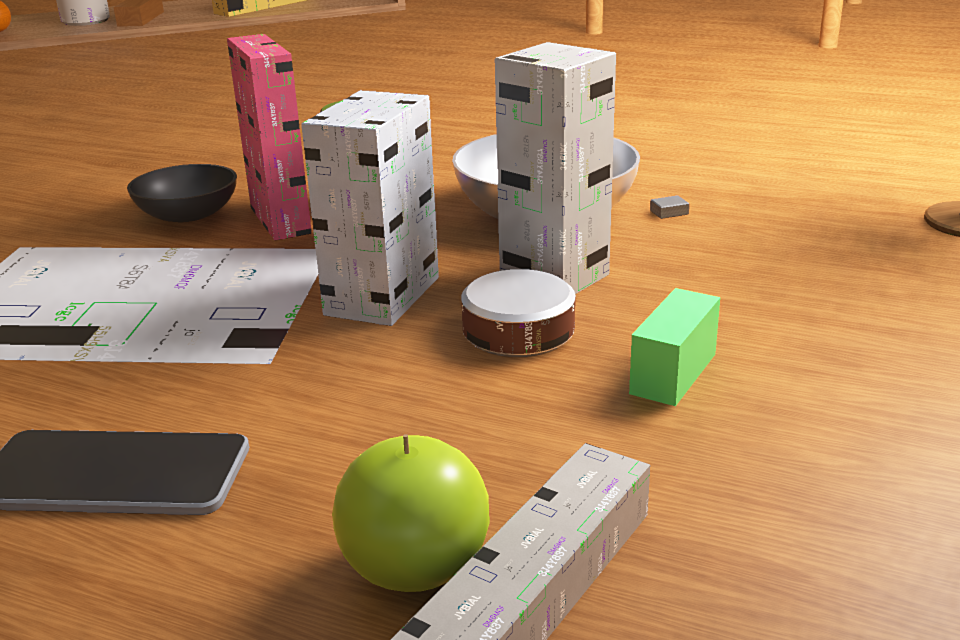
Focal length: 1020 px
Q: the depth at the box at x=372, y=204? Report lengths in cm. Reply in plain English.
A: Roughly 74.3 cm.
Q: What distance separates the can at x=518, y=312 from the camera? Report lengths in cm. Reply in plain English.
A: Depth: 72.5 cm.
Q: Is the block at x=674, y=346 nearer the camera than the spot at pixel x=222, y=290, or is it the reverse? Reply in plain English.
A: The block at x=674, y=346 is the nearer one.
Q: Checking: how far is the box at x=372, y=204 from the spot at pixel x=605, y=545? Report lengths in cm. Reply in plain English.
A: 32.9 cm
